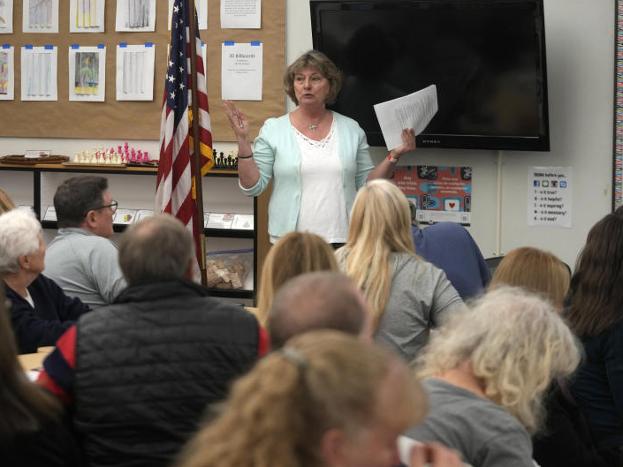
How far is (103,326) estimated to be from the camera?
2330mm

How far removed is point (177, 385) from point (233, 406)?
103cm

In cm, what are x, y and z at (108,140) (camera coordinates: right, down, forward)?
(-147, -67, 675)

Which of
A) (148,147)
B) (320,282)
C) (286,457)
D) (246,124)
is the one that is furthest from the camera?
(148,147)

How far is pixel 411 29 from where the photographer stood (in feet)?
19.0

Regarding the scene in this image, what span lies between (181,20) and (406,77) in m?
1.49

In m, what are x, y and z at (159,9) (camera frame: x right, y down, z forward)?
(-1.06, -1.56, 6.50)

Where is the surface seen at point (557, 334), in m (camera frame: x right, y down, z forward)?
(0.59, 0.24, 2.28)

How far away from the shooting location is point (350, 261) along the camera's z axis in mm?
3322

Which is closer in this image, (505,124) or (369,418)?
(369,418)

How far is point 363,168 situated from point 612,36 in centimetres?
172

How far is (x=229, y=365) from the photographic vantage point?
7.67ft

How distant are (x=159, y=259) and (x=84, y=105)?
181 inches

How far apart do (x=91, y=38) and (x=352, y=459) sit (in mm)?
5879

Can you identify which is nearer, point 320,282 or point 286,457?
point 286,457

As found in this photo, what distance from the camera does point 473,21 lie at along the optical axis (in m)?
5.68

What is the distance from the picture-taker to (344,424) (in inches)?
50.8

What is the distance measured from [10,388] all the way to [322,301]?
2.26 feet

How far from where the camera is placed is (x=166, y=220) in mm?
2612

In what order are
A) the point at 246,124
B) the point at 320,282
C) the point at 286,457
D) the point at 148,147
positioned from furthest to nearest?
the point at 148,147
the point at 246,124
the point at 320,282
the point at 286,457

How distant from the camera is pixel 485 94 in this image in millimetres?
5732

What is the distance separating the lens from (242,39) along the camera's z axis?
6.39 meters

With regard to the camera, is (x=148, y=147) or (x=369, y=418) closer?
(x=369, y=418)
